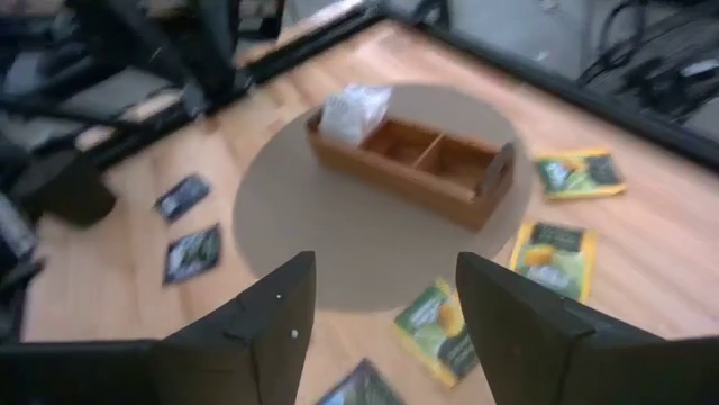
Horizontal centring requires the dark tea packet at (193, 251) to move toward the right.
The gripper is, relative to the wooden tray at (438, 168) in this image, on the left.
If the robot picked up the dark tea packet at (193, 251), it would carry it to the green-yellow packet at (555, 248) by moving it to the right in the frame.
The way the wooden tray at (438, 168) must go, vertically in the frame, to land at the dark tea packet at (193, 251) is down.
